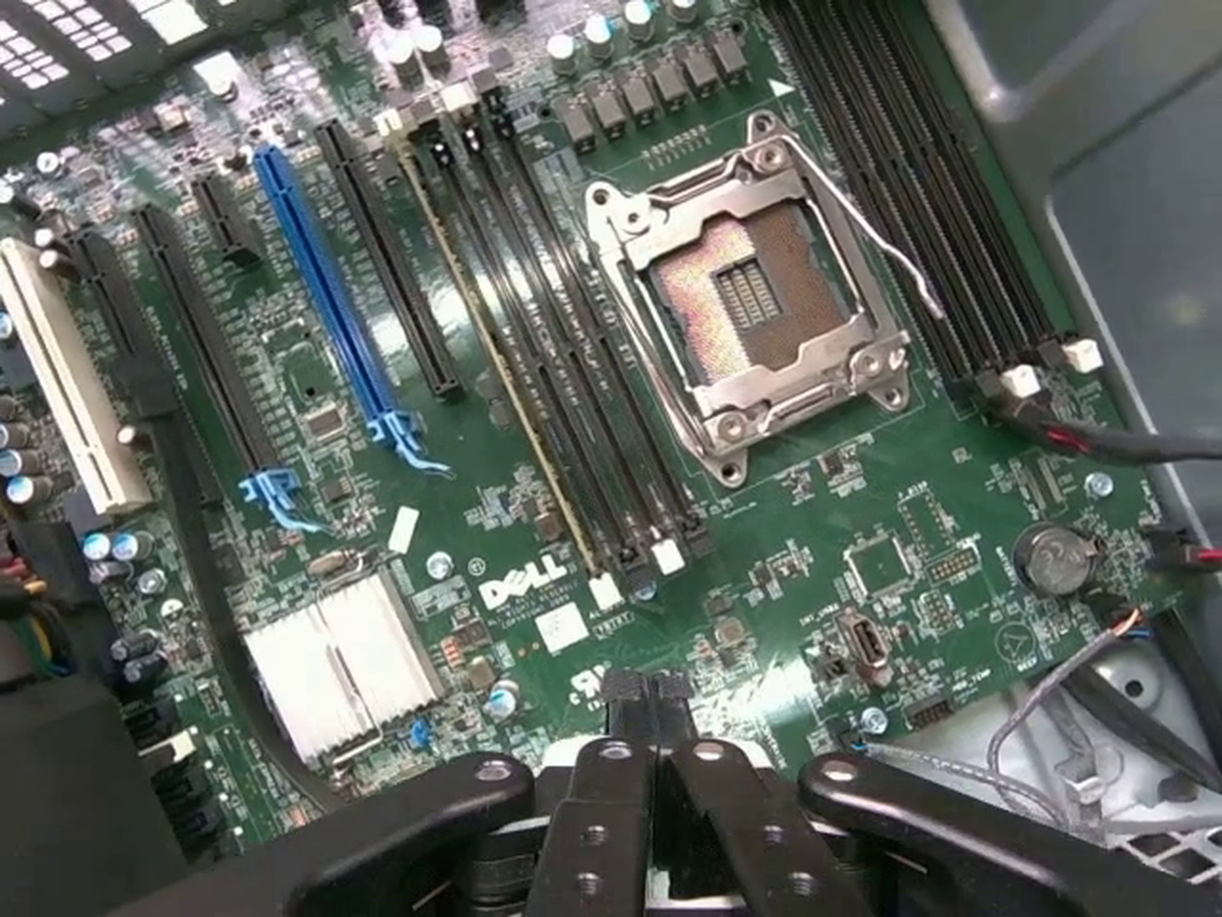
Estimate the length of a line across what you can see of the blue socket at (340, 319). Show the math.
Real size ≈ 10.8 cm
Endpoints: (255, 156), (419, 469)
Size in pixels = √((419 - 255)² + (469 - 156)²) = 353 px
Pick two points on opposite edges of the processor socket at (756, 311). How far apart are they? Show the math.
Real size ≈ 8.3 cm
Endpoints: (692, 173), (807, 419)
Size in pixels = √((807 - 692)² + (419 - 173)²) = 272 px
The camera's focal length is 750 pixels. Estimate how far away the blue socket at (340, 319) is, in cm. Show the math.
Distance from the camera = focal length · real size / size in pixels = 750 · 10.8 / 353 = 22.9 cm
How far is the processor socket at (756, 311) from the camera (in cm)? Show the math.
Distance from the camera = focal length · real size / size in pixels = 750 · 8.3 / 272 = 22.9 cm
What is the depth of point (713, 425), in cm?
22.7
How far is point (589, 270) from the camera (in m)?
0.232
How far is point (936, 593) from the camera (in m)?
0.231
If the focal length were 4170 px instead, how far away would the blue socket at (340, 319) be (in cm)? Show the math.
Distance from the camera = focal length · real size / size in pixels = 4170 · 10.8 / 353 = 127.6 cm
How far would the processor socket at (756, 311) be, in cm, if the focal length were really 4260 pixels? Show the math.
Distance from the camera = focal length · real size / size in pixels = 4260 · 8.3 / 272 = 130.0 cm
